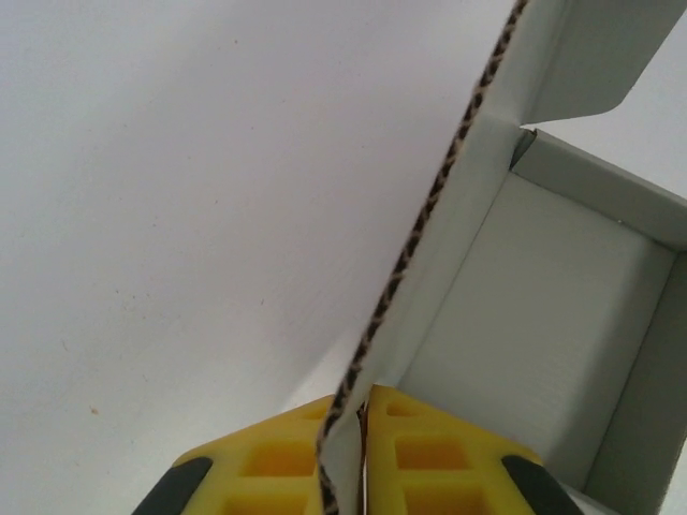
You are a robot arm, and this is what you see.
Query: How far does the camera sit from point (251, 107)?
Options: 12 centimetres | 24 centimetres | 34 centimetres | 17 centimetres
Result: 24 centimetres
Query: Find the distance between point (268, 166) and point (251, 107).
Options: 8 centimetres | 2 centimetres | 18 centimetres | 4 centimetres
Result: 4 centimetres
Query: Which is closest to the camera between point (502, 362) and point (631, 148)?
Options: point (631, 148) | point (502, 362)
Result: point (502, 362)
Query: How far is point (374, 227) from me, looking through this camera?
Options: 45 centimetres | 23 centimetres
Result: 23 centimetres
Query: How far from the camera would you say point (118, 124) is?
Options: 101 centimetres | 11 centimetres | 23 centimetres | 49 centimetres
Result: 23 centimetres
